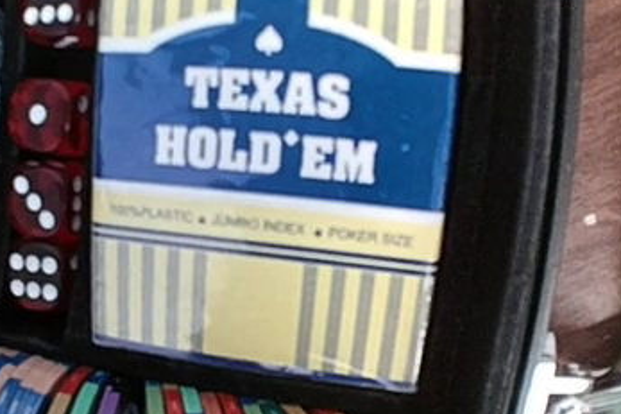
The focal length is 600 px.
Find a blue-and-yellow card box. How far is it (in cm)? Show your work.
Pixel: (280, 15)
Edge pixels: (96, 117), (453, 138)
Apparent size = √((453 − 96)² + (138 − 117)²) = 358 px
Real size ≈ 6.4 cm
Distance = focal length × real size / apparent size = 600 × 6.4 / 358 = 10.7 cm
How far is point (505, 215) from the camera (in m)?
0.088
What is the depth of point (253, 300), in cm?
10.8
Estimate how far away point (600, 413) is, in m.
0.101
